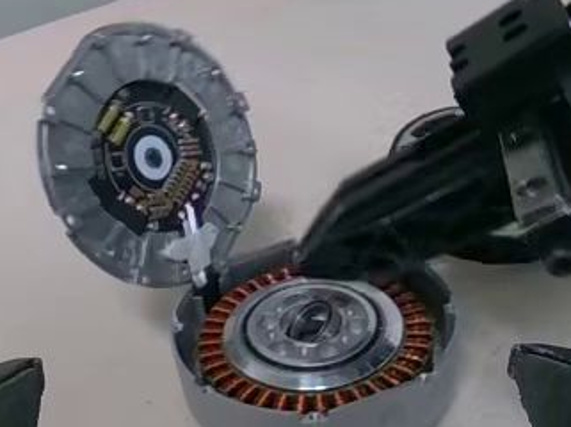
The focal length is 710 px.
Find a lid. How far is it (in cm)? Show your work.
Location: (148, 150)
Edges: (134, 24), (159, 285)
Apparent span = sqrt((159 - 134)^2 + (285 - 24)^2) = 262 px
True span: about 7.6 cm
Depth = focal length * true span / apparent span = 710 * 7.6 / 262 = 20.6 cm
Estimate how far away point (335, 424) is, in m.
0.177
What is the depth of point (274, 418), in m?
0.179
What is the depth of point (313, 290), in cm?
20.9
